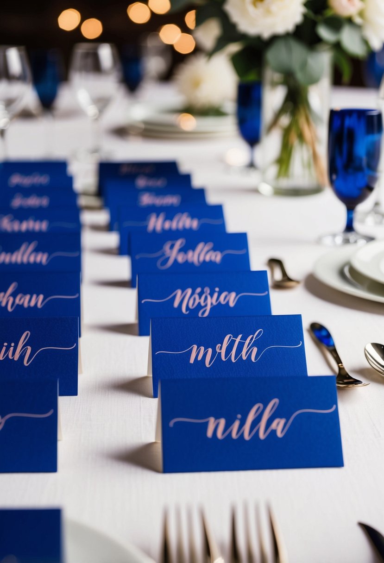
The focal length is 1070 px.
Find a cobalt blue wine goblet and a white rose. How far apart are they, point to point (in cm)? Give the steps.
Cobalt blue wine goblet: at (353, 163), depth ≈ 98.7 cm
White rose: at (206, 80), depth ≈ 152.5 cm
Offset across the image ≈ 21.8 cm
Depth offset = 152.5 - 98.7 = 53.8 cm
Distance = sqrt(offset across the image^2 + depth offset^2) = sqrt(21.8^2 + 53.8^2) = 58.0 cm
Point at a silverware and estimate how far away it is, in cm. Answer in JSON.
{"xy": [331, 348], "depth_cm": 79.9}
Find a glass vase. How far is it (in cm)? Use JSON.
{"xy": [294, 133], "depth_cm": 119.5}
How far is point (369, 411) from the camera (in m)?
0.733
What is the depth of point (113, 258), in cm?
101.2
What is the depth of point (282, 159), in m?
1.203
